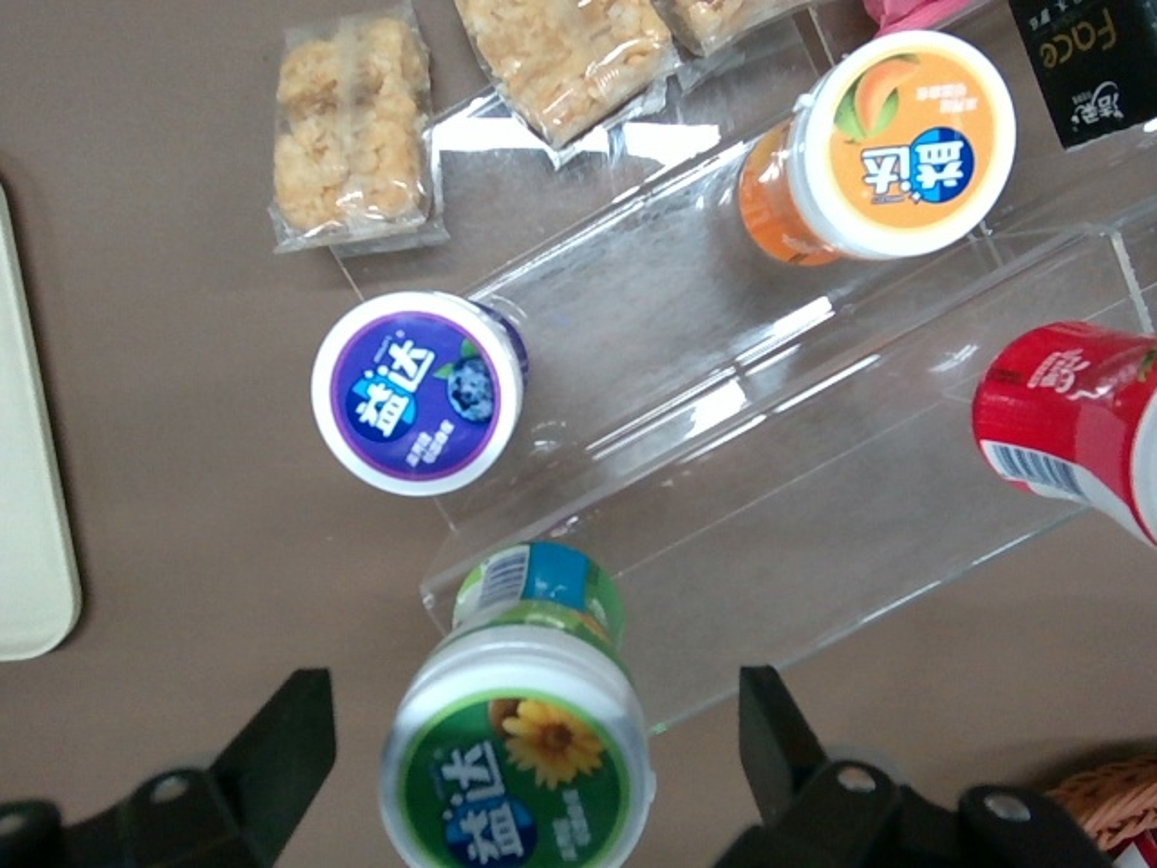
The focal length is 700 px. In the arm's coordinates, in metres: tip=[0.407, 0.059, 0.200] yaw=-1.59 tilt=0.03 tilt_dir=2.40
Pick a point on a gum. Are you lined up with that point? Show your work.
Gum: at (521, 749)
Going straight down, the gripper lands at: (542, 674)
Error right in the picture ≈ -0.002 m
Error up in the picture ≈ -0.004 m
Picture right, in the arm's axes = (cos(yaw), sin(yaw)) = (cos(-1.59), sin(-1.59)) = (-0.019, -1.000)
Picture up, in the arm's axes = (-sin(yaw), cos(yaw)) = (1.000, -0.019)
Move = error right · picture right + error up · picture up = -0.002 · (-0.019, -1.000) + (-0.004) · (1.000, -0.019) = (-0.004, 0.002) m
Goal = tip + move = (0.407, 0.059) + (-0.004, 0.002) = (0.403, 0.061) m
Distance to move = √((-0.004)² + 0.002²) = 0.004 m
Lined up (within 0.02 m)? 0.004 < 0.02, so yes
